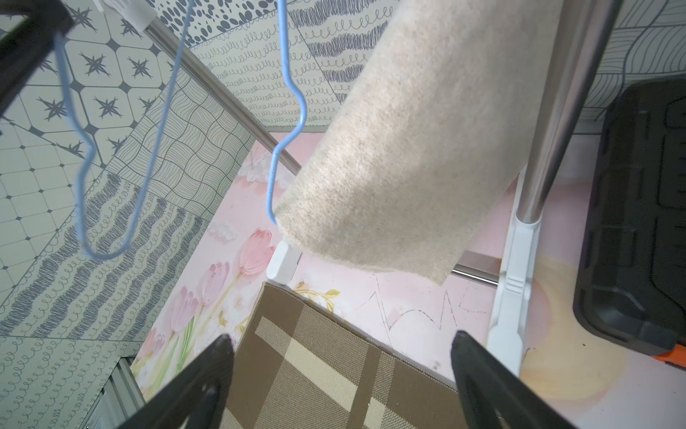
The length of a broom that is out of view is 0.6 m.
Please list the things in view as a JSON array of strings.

["beige cloth", "metal rack", "blue hanger-like loops", "brown checked mat", "black case", "floral-patterned surface", "patterned wall covering", "dark gripper fingers"]

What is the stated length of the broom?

0.6 m

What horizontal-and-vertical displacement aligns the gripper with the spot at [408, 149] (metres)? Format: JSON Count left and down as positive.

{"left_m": -0.041, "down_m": -0.053}

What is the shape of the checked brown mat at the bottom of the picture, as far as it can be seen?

Flat with straight edges

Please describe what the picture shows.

A beige cloth hangs on a metal rack with white feet, above a floral-patterned surface with a brown checked mat, beside a black case and patterned wall covering.

